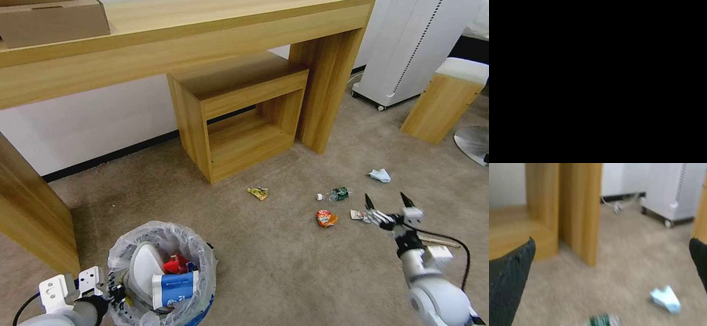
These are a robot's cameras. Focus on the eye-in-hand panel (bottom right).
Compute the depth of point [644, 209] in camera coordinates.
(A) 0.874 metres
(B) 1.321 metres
(B) 1.321 metres
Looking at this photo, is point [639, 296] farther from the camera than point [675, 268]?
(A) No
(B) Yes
(A) No
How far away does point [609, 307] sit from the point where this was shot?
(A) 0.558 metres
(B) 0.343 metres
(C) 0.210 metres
(A) 0.558 metres
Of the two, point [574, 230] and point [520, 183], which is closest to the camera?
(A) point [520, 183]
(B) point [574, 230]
(B) point [574, 230]
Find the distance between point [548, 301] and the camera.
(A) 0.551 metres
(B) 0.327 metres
(A) 0.551 metres
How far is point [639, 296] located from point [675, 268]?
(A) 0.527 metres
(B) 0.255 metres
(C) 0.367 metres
(B) 0.255 metres
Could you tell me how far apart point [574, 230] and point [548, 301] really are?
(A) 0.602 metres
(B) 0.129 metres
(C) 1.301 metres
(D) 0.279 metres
(D) 0.279 metres
